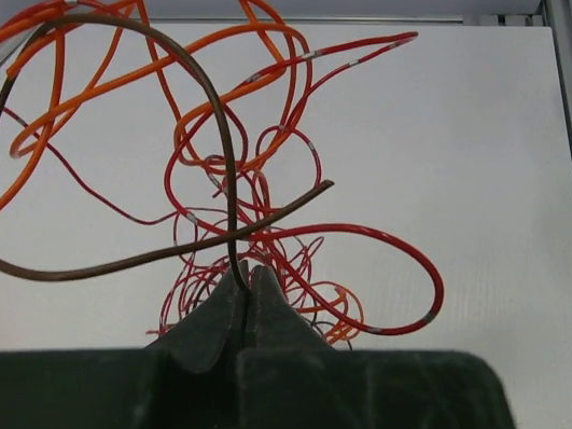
**Question:** What distance separates the spot at pixel <465, 36> from the camera?
1. 87.3 centimetres
2. 155.9 centimetres
3. 49.0 centimetres
**Answer:** 3.

**Question:** What distance separates the spot at pixel <374, 114> from the camera?
1. 148.3 centimetres
2. 80.0 centimetres
3. 43.1 centimetres
**Answer:** 3.

**Question:** What distance separates the spot at pixel <312, 235> from the camera?
1. 35.6 centimetres
2. 61.3 centimetres
3. 105.6 centimetres
**Answer:** 1.

**Question:** What distance separates the spot at pixel <429, 142> from the camera?
1. 40.2 centimetres
2. 24.8 centimetres
**Answer:** 1.

**Question:** What distance separates the spot at pixel <455, 69> from the camera?
1. 124.3 centimetres
2. 75.4 centimetres
3. 45.8 centimetres
**Answer:** 3.

**Question:** What distance separates the spot at pixel <124, 233> from the camera?
1. 21.7 centimetres
2. 38.0 centimetres
**Answer:** 2.

**Question:** Depth of the spot at pixel <356, 162> from the viewer?
1. 39.7 centimetres
2. 71.9 centimetres
3. 130.1 centimetres
**Answer:** 1.

